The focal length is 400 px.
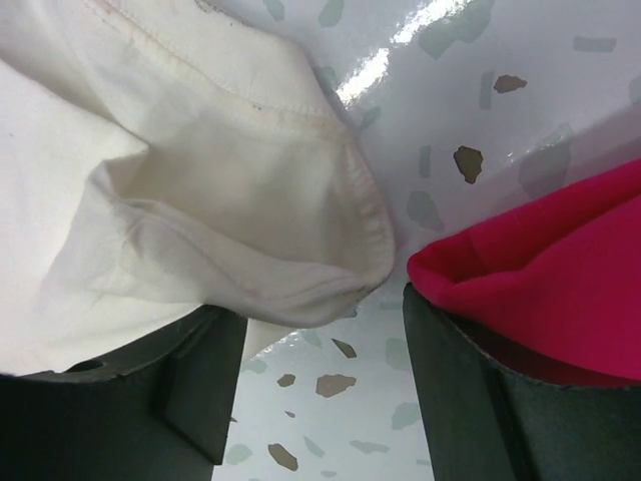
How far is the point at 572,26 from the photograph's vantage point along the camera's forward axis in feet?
0.354

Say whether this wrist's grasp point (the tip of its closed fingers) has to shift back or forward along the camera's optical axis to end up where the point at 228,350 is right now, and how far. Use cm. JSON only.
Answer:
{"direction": "back", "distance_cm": 2.8}

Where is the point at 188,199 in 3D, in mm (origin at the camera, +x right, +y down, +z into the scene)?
(-55, -18, 155)

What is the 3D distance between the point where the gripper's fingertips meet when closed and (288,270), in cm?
1.7

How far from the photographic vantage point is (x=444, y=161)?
5.11 inches

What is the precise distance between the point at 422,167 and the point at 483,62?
36 mm

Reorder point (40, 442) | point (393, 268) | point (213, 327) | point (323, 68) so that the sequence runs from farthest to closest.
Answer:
point (393, 268) > point (323, 68) > point (213, 327) > point (40, 442)

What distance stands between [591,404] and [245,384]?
169 millimetres

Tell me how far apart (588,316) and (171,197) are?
147 millimetres

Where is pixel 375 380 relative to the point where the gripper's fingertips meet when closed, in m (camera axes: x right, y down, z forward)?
(0.022, 0.041, 0.023)

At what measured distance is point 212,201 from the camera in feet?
0.501

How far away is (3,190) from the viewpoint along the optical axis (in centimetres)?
16.6

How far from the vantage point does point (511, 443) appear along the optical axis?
0.211 ft

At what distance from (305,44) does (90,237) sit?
0.117 metres

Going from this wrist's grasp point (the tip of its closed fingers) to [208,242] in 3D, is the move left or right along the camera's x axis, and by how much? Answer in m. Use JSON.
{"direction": "left", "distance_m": 0.047}

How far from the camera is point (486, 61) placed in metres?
0.116

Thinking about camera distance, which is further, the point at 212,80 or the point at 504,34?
the point at 212,80

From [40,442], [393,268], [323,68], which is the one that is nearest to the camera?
[40,442]

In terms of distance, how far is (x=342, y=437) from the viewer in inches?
7.51

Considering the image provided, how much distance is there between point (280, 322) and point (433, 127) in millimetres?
85

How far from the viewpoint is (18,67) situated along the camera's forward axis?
0.142 meters

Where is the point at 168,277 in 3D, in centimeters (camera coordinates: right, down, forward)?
(-6.7, 1.3, 16.4)

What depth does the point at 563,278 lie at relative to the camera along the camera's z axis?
103 mm

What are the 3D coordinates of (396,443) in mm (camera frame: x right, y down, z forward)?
(32, 93, 184)

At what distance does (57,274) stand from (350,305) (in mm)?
131

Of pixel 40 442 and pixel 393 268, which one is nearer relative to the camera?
pixel 40 442

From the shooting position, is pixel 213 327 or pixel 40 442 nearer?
pixel 40 442
